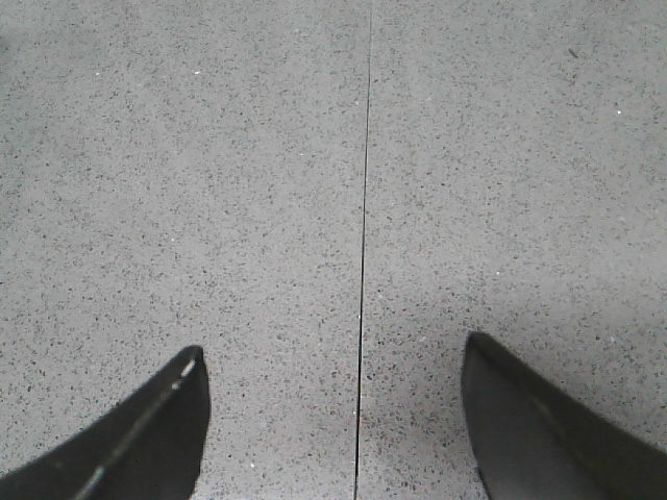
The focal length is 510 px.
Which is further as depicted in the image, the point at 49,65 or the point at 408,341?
the point at 49,65

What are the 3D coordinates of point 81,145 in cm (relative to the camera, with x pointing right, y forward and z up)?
(-21.5, 44.8, 8.0)

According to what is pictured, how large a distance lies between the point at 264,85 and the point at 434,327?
255 mm

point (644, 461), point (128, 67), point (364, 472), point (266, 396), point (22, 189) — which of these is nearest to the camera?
point (644, 461)

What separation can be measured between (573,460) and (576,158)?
371 millimetres

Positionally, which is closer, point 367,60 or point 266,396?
point 266,396

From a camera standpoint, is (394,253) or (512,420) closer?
(512,420)

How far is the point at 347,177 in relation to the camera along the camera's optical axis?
0.407 metres

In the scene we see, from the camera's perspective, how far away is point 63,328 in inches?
15.07

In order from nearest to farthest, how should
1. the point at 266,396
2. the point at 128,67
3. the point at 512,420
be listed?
the point at 512,420
the point at 266,396
the point at 128,67

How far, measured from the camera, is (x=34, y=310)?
391mm

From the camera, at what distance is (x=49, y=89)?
1.566ft

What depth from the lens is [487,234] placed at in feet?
1.233

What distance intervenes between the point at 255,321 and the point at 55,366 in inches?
5.81

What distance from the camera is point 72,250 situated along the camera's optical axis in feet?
1.338

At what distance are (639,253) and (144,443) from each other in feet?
1.214

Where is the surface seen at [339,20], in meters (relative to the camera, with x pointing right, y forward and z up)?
(0.008, 0.474, 0.200)

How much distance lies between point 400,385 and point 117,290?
221 mm

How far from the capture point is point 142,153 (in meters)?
0.438

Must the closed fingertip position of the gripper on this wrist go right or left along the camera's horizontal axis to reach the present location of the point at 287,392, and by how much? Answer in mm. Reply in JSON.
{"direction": "left", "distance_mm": 32}

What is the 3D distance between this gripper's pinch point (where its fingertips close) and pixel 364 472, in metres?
0.238

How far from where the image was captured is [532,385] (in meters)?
0.089

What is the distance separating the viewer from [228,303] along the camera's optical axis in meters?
0.376

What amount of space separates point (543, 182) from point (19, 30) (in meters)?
0.512

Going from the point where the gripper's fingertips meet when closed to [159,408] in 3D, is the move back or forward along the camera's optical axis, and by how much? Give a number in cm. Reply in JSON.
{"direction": "back", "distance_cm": 3.1}

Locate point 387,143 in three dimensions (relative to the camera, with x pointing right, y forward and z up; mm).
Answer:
(46, 416, 77)

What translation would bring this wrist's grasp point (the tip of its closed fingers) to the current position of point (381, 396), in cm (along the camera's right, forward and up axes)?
(3.1, 22.3, -7.3)
